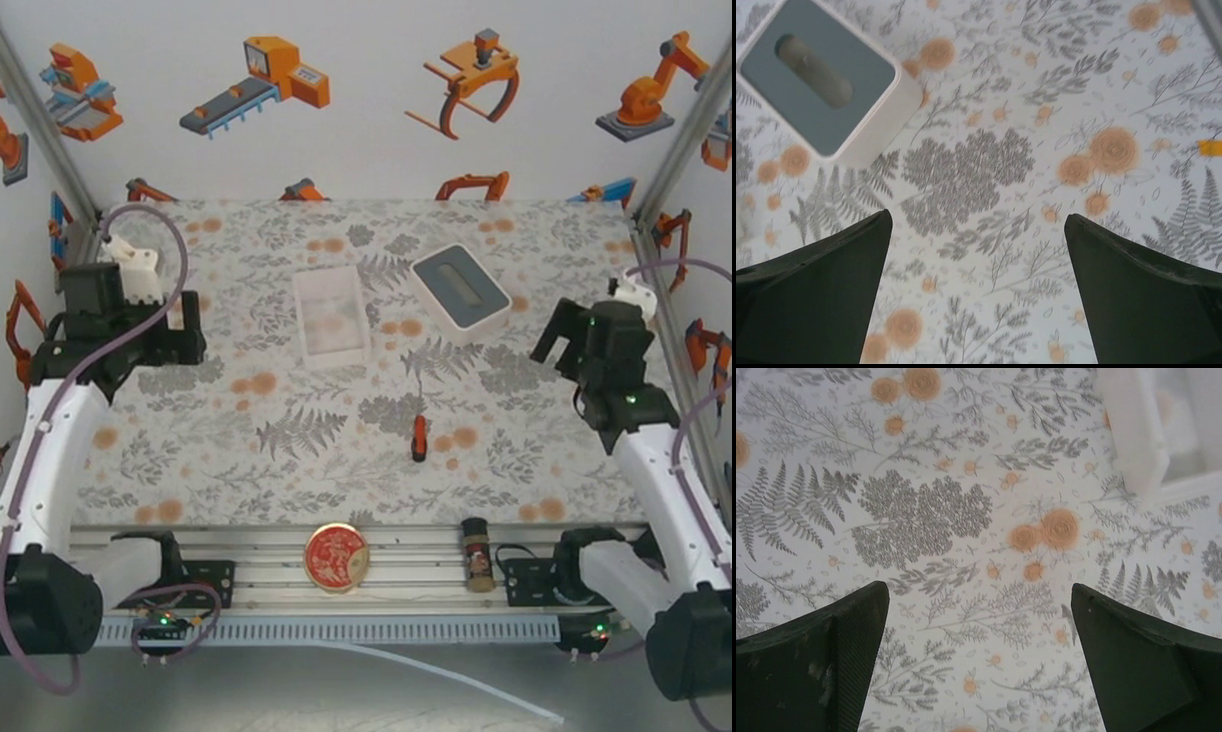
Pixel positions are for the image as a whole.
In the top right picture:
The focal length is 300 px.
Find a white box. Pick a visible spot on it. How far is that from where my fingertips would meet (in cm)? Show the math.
Where the fingertips would meet: at (976, 219), depth ≈ 14.9 cm
White box: at (827, 83), depth ≈ 30.3 cm
Forward = object depth - fingertip depth = 30.3 - 14.9 = 15.4 cm
Right of the fingertips ≈ -15.5 cm
Down from the fingertips ≈ -11.8 cm
Distance = √(forward² + right² + down²) = √(15.4² + (-15.5)² + (-11.8)²) = 24.8 cm
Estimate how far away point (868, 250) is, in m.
0.120
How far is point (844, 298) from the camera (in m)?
0.099
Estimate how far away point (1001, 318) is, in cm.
29.4
